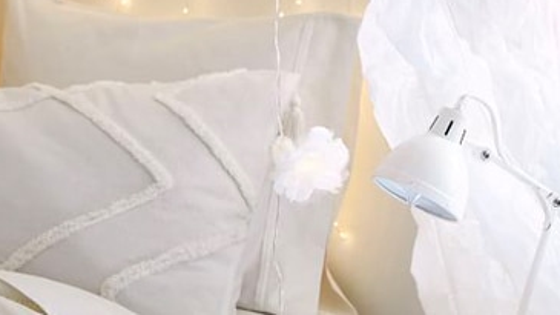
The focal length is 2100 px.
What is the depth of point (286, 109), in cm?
280.0
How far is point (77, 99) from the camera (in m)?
2.821
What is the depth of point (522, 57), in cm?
241.4
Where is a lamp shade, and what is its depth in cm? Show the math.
Position in the image: (430, 169)
Edge pixels: (416, 206), (454, 109)
Size in pixels = √((454 - 416)² + (206 - 109)²) = 104 px
True size ≈ 11.1 cm
Depth = focal length × true size / size in pixels = 2100 × 11.1 / 104 = 224.1 cm
